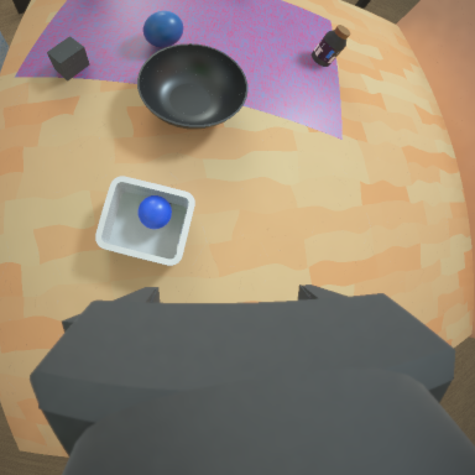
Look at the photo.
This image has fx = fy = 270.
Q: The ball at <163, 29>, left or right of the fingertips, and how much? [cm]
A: left 8.4
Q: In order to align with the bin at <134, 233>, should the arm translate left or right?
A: left
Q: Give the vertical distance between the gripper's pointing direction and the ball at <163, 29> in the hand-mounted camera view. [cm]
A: up 31.1
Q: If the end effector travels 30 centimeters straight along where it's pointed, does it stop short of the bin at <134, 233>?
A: No.
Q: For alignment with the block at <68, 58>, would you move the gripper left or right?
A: left
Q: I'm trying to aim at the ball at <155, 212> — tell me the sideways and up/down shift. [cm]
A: left 7.6 / up 1.7
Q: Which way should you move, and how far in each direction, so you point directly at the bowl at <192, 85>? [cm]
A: left 3.9 / up 21.3
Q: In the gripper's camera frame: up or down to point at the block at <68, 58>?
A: up
